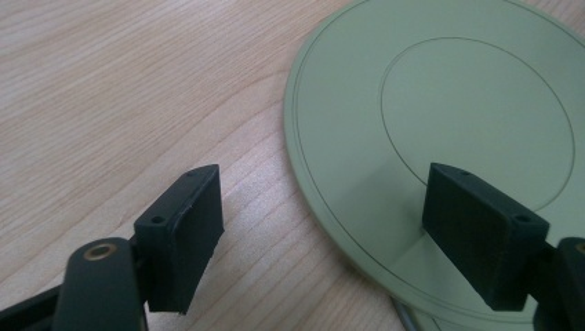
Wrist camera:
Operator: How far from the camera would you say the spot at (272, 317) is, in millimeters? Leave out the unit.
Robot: 105
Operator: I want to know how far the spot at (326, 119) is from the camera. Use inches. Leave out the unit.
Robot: 4.9
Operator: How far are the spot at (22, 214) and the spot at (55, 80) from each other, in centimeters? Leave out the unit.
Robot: 5.8
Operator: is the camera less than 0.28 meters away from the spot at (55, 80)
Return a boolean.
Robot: True
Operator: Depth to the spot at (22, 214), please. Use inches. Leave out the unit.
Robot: 4.3
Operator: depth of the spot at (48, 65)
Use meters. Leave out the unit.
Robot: 0.130
